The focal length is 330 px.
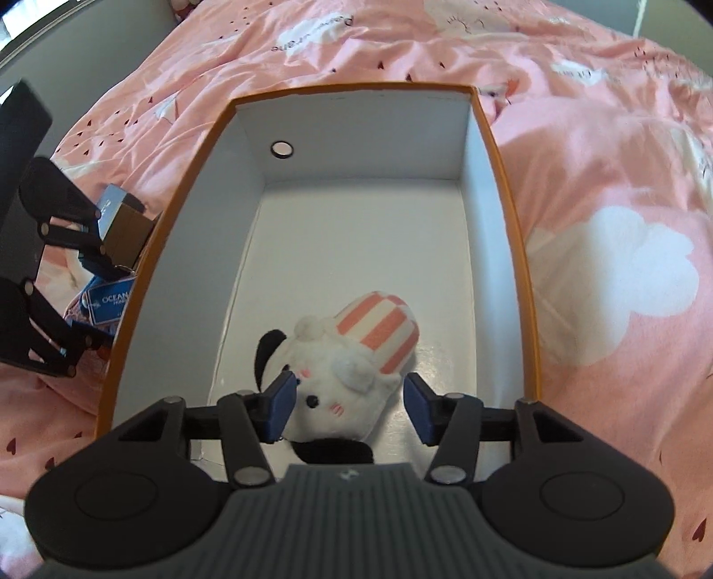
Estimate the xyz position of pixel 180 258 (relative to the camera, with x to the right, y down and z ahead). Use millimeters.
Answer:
(-121, -30, 215)

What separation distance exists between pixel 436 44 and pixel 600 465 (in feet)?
1.960

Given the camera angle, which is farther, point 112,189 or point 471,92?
point 112,189

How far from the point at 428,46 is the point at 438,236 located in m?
0.362

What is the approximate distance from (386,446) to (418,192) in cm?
24.1

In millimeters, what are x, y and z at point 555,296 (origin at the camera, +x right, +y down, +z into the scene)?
(127, -2, 180)

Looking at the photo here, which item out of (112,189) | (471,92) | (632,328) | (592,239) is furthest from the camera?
(112,189)

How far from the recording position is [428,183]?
32.6 centimetres

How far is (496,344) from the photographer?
19.4 cm

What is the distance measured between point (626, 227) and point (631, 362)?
96mm

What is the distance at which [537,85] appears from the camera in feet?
1.228

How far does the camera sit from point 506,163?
0.826ft

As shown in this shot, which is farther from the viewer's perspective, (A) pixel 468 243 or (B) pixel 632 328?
(A) pixel 468 243

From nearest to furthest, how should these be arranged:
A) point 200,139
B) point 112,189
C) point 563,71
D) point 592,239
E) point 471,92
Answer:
point 592,239, point 471,92, point 112,189, point 200,139, point 563,71

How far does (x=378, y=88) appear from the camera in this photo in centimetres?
23.9

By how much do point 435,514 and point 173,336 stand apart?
0.703 ft

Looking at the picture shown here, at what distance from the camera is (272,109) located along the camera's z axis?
0.859 ft

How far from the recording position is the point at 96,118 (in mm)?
477

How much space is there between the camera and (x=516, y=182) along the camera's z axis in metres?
0.238

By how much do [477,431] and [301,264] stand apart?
9.89 inches

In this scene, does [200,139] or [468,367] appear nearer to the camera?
[468,367]

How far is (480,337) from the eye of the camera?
0.242 m

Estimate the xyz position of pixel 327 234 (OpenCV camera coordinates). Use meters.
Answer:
(-0.022, -0.062, 0.314)
